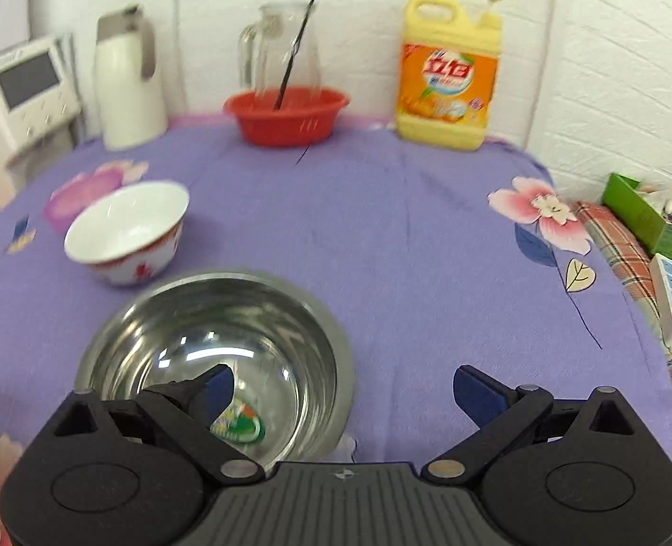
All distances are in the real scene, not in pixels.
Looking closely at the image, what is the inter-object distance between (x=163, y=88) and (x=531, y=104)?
695mm

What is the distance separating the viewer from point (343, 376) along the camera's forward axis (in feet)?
0.515

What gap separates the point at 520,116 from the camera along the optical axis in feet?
1.759

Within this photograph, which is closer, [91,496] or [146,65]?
[91,496]

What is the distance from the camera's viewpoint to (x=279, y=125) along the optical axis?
1.408 feet

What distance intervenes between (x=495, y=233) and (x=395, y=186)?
124mm

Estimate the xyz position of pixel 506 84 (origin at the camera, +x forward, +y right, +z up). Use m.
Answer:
(0.503, 0.294, 0.333)

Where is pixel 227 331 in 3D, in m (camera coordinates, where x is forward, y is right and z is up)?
(0.206, -0.066, -0.035)

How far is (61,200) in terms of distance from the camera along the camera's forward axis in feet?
1.004

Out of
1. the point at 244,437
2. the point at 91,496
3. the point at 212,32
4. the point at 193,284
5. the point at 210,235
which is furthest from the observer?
the point at 212,32

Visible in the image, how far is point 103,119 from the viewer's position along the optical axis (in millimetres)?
482

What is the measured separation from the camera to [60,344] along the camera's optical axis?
0.206 metres

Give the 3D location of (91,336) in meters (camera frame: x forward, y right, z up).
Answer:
(0.214, -0.182, -0.046)

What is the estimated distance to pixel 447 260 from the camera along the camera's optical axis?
28.4 cm

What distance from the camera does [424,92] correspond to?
44.8 cm

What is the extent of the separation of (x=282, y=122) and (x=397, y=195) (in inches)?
7.26

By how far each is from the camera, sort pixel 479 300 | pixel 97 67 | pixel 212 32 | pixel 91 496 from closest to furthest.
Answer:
pixel 91 496
pixel 479 300
pixel 97 67
pixel 212 32

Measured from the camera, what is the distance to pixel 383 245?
0.980ft

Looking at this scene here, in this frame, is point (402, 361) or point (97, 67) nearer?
point (402, 361)

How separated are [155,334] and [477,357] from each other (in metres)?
0.202

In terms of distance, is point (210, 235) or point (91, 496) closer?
point (91, 496)

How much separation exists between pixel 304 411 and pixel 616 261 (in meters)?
0.548

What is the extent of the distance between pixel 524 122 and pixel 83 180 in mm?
699
